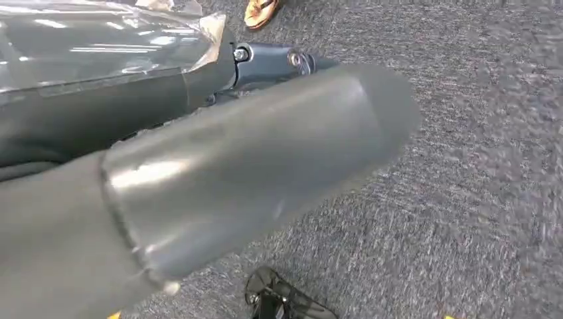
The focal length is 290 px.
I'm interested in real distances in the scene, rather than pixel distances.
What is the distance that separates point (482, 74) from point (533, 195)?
0.278 meters

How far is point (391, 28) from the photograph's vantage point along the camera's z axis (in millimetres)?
731

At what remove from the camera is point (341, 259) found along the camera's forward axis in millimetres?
666

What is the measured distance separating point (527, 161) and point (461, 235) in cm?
20.0

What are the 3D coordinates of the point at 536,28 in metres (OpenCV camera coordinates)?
(0.537, -0.295, 0.615)

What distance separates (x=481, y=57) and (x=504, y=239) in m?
0.400

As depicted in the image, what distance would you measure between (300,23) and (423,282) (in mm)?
741

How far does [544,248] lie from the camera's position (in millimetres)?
542

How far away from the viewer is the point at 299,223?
0.718 meters

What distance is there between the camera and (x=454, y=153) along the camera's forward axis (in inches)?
24.62

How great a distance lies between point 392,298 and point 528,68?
574mm

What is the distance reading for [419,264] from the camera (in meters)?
0.609

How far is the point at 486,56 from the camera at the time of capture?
0.639 metres

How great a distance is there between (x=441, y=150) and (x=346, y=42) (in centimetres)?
37.5

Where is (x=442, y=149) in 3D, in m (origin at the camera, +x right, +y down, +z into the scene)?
(0.343, -0.033, 0.635)

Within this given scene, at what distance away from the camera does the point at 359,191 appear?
26.84 inches

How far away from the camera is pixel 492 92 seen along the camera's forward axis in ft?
2.039

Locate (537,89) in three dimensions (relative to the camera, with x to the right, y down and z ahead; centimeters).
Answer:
(52.1, -15.8, 59.3)
